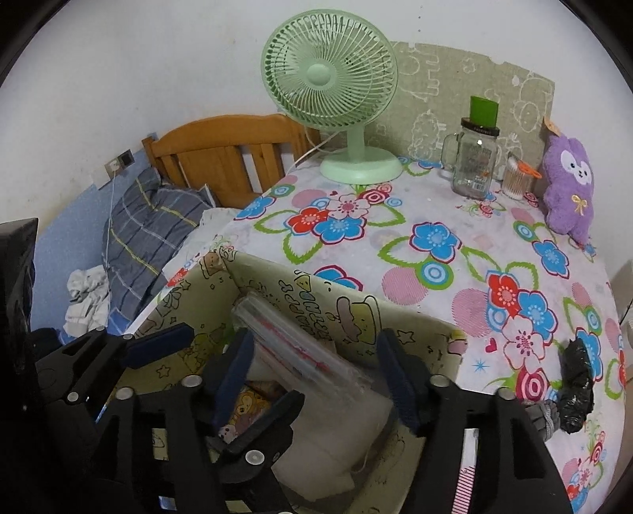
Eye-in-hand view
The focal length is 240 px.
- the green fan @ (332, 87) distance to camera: 27.5 cm
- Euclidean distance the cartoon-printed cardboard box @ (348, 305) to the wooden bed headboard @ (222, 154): 81.4 cm
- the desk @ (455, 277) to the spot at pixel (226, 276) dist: 25.2 cm
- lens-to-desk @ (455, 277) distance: 25.8 cm
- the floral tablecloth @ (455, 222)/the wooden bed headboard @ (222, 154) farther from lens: the wooden bed headboard
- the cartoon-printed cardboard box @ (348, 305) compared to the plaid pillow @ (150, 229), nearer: the cartoon-printed cardboard box
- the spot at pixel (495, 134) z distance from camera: 26.9 cm
